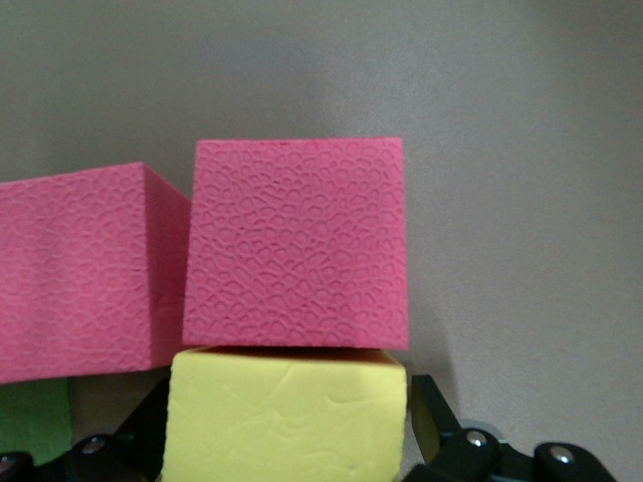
Who is nearer to the camera, the spot at pixel <177, 408> or the spot at pixel <627, 325>?
=> The spot at pixel <177, 408>
I'd like the distance from the camera to the yellow block at <286, 416>. A rough figure will do.
=> About 10 centimetres
What's the distance from my viewpoint to the spot at pixel <424, 242>? A rough figure will do.
=> About 17 centimetres
The spot at pixel <332, 70> further away than the spot at pixel <383, 318>? Yes or no?
=> Yes
How far off is the red block at <297, 241> from whoever took this picture? A rough figure will do.
=> About 11 centimetres
How far does the camera sit from the spot at pixel <51, 332>? A rough figure will do.
=> About 10 centimetres
